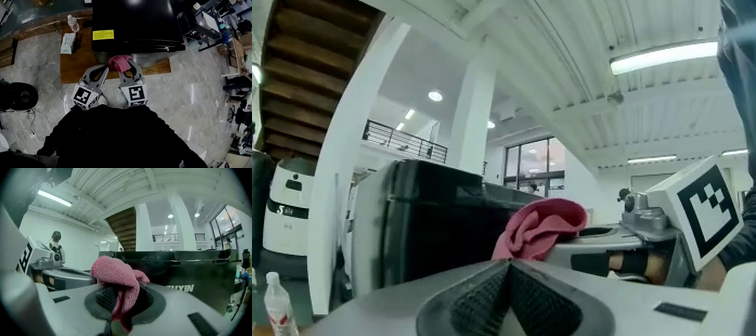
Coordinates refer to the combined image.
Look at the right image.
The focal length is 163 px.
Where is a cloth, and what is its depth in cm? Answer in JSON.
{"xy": [539, 226], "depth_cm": 14.4}
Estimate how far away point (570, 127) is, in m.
3.13
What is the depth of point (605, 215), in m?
4.94
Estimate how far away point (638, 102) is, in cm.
180.0
